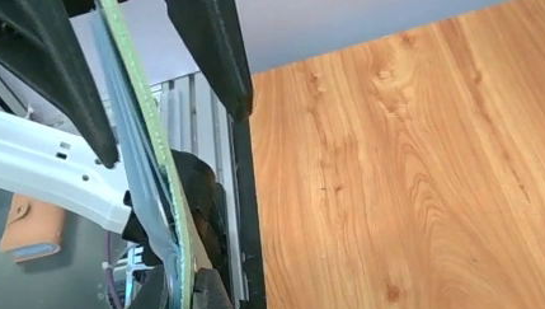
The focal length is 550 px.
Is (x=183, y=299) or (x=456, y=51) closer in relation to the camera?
(x=183, y=299)

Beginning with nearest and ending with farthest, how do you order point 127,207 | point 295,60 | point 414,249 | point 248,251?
point 127,207 < point 414,249 < point 248,251 < point 295,60

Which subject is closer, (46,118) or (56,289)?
(56,289)

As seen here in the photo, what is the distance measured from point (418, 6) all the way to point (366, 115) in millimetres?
177

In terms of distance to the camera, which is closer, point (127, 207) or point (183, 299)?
point (183, 299)

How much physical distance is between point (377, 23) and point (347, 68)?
0.270 ft

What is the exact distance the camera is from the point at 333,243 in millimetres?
539

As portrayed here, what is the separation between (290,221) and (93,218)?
0.691 feet

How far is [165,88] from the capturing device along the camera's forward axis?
2.507ft

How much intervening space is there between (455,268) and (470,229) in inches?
1.69

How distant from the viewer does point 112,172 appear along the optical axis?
1.431ft

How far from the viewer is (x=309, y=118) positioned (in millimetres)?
655

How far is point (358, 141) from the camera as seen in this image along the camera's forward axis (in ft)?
2.018

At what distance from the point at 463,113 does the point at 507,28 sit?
13.6 cm

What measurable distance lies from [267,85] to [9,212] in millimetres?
376

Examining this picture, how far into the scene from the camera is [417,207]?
0.542 meters

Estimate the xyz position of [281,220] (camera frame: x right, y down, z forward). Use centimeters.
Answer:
(0.8, 6.9, 57.1)

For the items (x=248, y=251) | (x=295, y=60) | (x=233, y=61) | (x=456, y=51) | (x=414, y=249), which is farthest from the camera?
(x=295, y=60)

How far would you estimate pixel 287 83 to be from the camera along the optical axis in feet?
2.312

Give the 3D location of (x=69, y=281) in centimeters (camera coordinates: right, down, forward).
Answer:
(-22.9, 14.3, 58.5)

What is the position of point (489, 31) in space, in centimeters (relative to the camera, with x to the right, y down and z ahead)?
(24.6, -13.9, 67.3)

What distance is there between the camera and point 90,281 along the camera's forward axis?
0.578 m

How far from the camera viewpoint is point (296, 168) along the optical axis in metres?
0.612
